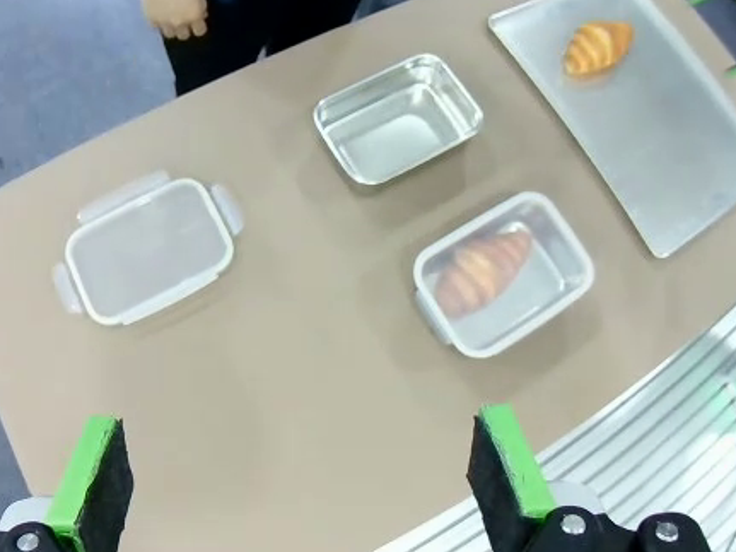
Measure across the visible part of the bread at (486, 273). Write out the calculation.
True span ≈ 7.0 cm
Edges: (460, 246), (503, 290)
Span in the image = √((503 − 460)² + (290 − 246)²) = 62 px
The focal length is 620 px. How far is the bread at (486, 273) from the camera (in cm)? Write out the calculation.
Distance from the camera = focal length × true span ÷ span in the image = 620 × 7.0 ÷ 62 = 70.0 cm
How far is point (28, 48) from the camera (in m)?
1.879
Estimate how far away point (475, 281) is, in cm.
66.9
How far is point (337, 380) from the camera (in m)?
0.672
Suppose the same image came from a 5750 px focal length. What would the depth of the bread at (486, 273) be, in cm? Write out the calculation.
Distance from the camera = focal length × true span ÷ span in the image = 5750 × 7.0 ÷ 62 = 649.2 cm
